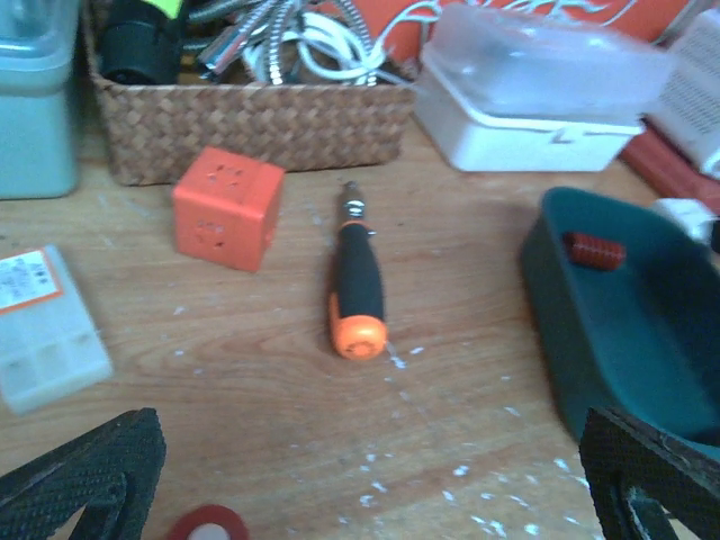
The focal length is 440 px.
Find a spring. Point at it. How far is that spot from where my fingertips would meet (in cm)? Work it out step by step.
Where the fingertips would meet: at (370, 429), depth ~ 9.5 cm
Spring: at (593, 250), depth ~ 41.4 cm
Ahead = object depth - fingertip depth = 41.4 - 9.5 = 31.9 cm
Right of the fingertips ~ 21.3 cm
Down from the fingertips ~ -5.7 cm
Straight-line distance = sqrt(ahead**2 + right**2 + down**2) = sqrt(31.9**2 + 21.3**2 + (-5.7)**2) = 38.8 cm
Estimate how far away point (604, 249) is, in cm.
41.5
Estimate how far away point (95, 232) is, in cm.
31.0
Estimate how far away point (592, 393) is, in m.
0.27
